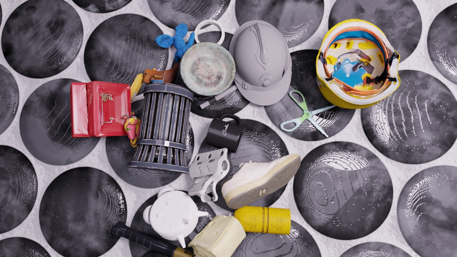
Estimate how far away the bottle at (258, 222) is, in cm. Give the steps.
Opposite edges: (233, 216), (290, 220)
True size ~ 15.6 cm
Size in pixels = sqrt((290 - 233)**2 + (220 - 216)**2) = 57 px
Focal length ~ 330 px
Depth = focal length * true size / size in pixels = 330 * 15.6 / 57 = 90.3 cm
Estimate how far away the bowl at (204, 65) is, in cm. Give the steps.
Opposite edges: (179, 68), (235, 68)
True size ~ 15.9 cm
Size in pixels = 235 - 179 = 56 px
Depth = focal length * true size / size in pixels = 330 * 15.9 / 56 = 93.7 cm
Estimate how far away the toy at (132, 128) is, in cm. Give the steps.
Opposite edges: (131, 112), (133, 147)
True size ~ 10.1 cm
Size in pixels = sqrt((133 - 131)**2 + (147 - 112)**2) = 35 px
Depth = focal length * true size / size in pixels = 330 * 10.1 / 35 = 95.2 cm
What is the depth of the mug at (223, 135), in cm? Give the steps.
Opposite edges: (230, 114), (219, 148)
True size ~ 10.4 cm
Size in pixels = sqrt((230 - 219)**2 + (148 - 114)**2) = 36 px
Depth = focal length * true size / size in pixels = 330 * 10.4 / 36 = 95.3 cm
